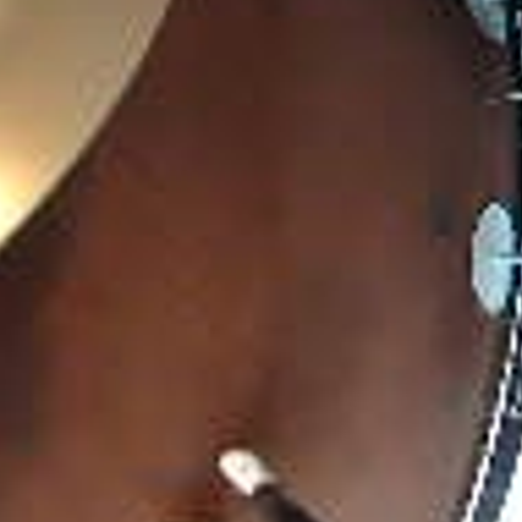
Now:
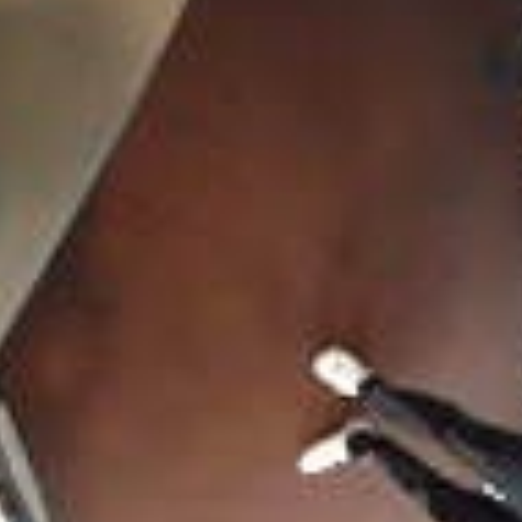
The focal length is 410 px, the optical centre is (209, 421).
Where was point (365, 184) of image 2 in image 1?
[296, 308]
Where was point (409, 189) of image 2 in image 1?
[337, 319]
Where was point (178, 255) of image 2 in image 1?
[115, 336]
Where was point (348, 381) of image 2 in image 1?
[248, 482]
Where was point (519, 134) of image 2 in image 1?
[458, 285]
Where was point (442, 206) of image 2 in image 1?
[367, 339]
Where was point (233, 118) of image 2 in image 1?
[189, 230]
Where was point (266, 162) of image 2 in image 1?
[210, 273]
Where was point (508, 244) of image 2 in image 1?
[429, 382]
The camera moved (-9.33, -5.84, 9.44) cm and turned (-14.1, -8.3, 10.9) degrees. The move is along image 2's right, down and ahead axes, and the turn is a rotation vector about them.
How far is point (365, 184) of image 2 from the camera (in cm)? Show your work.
In image 1: (296, 308)
Lens distortion: too large to triangulate
Depth ≈ 107.7 cm
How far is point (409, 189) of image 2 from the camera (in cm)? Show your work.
In image 1: (337, 319)
Lens distortion: too large to triangulate
Depth ≈ 114.8 cm
